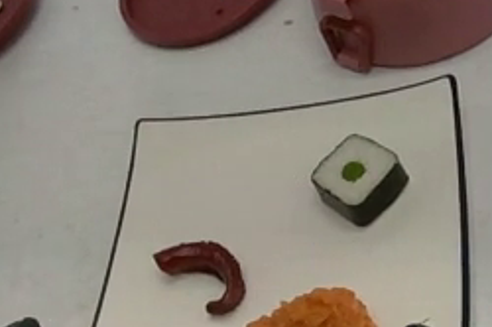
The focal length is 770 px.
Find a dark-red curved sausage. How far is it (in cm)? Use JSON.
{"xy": [193, 257], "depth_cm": 45.7}
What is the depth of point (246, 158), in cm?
50.1
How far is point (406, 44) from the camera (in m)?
0.499
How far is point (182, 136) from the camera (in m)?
0.523
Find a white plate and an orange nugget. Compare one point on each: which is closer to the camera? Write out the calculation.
White plate: at (223, 178), depth ≈ 49.8 cm
Orange nugget: at (327, 326), depth ≈ 38.2 cm
Comparison: 38.2 < 49.8
Closer: orange nugget
